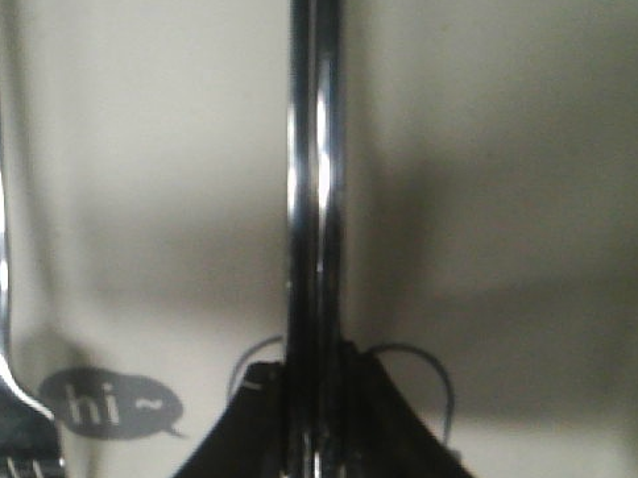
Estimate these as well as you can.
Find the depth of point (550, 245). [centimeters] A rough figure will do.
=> 12 cm
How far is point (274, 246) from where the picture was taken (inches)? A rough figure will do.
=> 5 in
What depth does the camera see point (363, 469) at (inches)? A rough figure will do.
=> 4 in
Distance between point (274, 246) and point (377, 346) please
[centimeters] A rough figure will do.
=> 3 cm
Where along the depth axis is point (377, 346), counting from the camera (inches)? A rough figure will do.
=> 5 in
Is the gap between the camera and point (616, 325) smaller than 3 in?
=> nope
